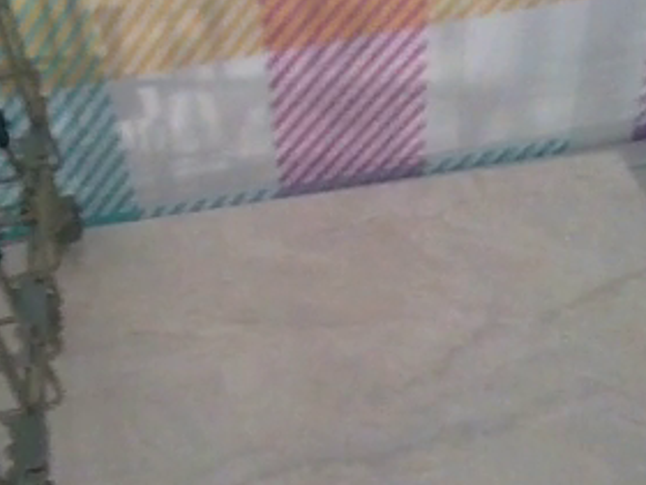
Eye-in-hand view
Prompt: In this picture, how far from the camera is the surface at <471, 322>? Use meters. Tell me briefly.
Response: The surface at <471, 322> is at a depth of 0.455 m.

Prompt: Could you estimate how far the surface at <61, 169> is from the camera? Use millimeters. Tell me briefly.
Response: The range from the camera to the surface at <61, 169> is 527 mm.

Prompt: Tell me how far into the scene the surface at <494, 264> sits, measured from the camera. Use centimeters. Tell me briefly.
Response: The surface at <494, 264> sits 48.5 cm from the camera.

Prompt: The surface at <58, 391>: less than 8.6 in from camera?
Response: nope

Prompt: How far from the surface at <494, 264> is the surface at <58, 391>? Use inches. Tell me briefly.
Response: The estimated distance from the surface at <494, 264> to the surface at <58, 391> is 9.1 in.

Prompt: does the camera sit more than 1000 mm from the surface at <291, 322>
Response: nope

